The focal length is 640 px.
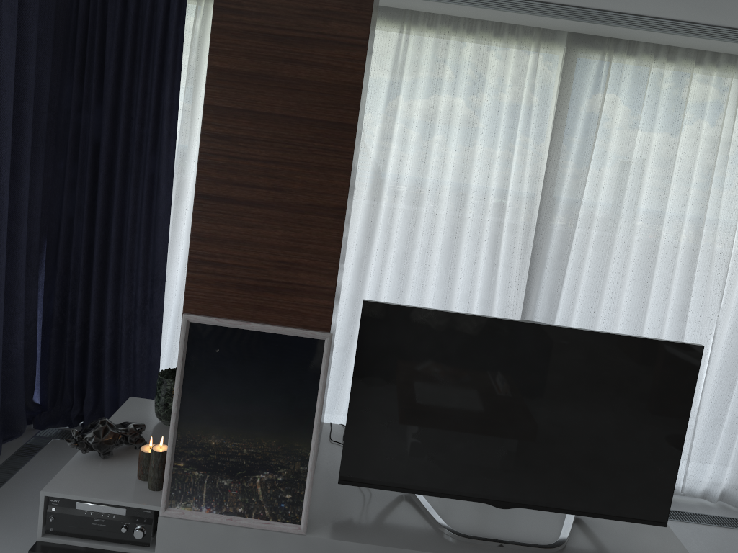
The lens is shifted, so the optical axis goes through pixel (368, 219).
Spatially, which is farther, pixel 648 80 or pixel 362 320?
pixel 648 80

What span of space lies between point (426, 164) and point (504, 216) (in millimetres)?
533

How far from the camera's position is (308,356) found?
213 cm

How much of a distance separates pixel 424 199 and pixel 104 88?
183 centimetres

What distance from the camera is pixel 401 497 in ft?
8.10

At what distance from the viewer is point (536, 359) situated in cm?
229

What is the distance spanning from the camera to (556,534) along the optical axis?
7.76 feet

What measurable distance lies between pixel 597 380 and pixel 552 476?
0.40m

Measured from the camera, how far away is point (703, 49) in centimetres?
333

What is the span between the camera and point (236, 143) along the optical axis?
205 centimetres

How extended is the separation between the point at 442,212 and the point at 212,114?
1860mm

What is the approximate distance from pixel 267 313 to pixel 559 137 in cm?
210

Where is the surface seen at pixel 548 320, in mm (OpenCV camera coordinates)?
(1013, 566, 3587)

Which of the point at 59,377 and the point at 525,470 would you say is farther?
the point at 59,377

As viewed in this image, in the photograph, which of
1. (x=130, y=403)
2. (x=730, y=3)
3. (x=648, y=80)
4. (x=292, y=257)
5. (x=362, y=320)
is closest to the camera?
(x=292, y=257)

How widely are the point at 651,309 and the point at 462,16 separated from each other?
198cm

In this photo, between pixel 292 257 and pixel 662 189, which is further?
pixel 662 189

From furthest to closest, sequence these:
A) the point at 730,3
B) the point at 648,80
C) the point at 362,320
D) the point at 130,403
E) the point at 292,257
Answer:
the point at 648,80
the point at 130,403
the point at 730,3
the point at 362,320
the point at 292,257

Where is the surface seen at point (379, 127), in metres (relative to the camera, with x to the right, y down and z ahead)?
(0.06, -0.52, 3.56)

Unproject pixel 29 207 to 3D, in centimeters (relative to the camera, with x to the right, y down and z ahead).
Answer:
(-177, -6, 333)

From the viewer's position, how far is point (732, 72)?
11.2 ft

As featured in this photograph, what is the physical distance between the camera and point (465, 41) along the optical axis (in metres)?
3.49

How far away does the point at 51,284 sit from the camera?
3.57 m
